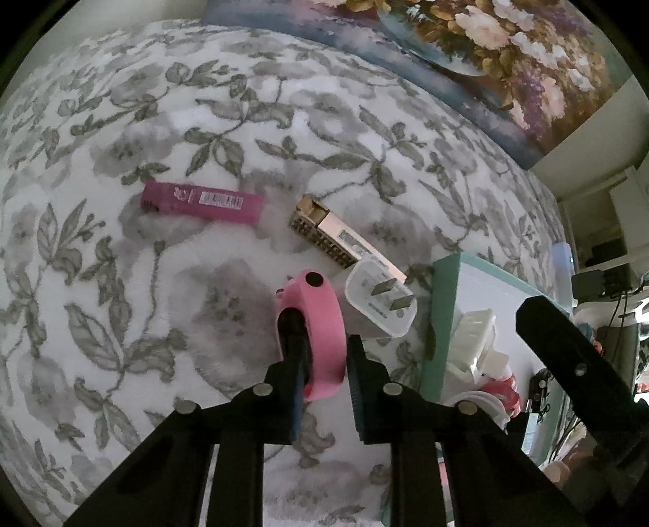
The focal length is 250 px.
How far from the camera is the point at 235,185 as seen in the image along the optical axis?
14.9cm

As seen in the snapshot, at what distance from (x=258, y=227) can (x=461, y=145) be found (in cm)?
27.2

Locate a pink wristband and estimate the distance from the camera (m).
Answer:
[320,324], 0.101 m

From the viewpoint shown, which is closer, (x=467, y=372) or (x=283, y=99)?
(x=467, y=372)

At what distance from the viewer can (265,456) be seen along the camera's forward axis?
4.75 inches

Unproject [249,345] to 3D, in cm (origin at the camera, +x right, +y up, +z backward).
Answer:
(-4.2, -3.8, -13.3)

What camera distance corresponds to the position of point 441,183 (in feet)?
0.695

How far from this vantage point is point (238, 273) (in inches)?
5.49

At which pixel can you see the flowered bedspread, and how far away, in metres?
(202,121), 0.149 metres

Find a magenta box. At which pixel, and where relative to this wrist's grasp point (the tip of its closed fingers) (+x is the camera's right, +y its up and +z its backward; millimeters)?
(201, 201), offset (-72, 81, 1)

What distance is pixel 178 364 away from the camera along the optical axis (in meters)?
0.118

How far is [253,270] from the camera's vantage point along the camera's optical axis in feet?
0.468

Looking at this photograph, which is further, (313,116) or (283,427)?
(313,116)

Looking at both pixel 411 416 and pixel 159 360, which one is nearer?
pixel 411 416

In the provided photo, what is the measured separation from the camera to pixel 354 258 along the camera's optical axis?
0.476 ft

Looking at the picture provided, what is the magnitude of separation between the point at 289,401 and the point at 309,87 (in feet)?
0.827

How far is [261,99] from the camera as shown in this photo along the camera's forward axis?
0.168 meters

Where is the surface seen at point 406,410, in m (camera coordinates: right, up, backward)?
(0.026, -0.041, -0.067)

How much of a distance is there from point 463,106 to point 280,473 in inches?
18.46

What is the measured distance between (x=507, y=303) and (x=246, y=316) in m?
0.248

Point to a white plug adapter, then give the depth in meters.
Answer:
(379, 305), 0.118 meters

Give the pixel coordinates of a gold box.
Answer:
(336, 239)
